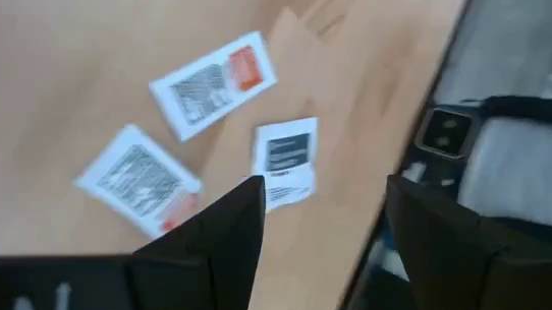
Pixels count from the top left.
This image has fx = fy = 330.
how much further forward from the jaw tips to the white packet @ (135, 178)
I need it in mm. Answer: 35
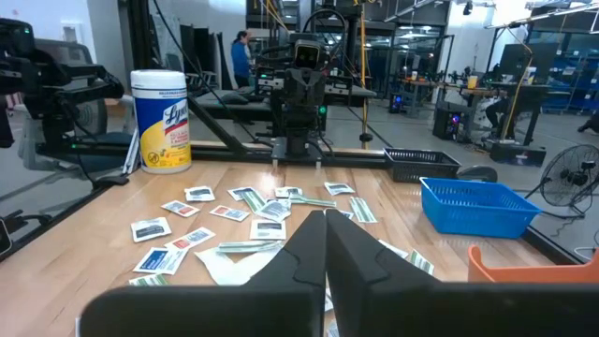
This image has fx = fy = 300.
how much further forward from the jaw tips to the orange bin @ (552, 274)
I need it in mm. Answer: 170
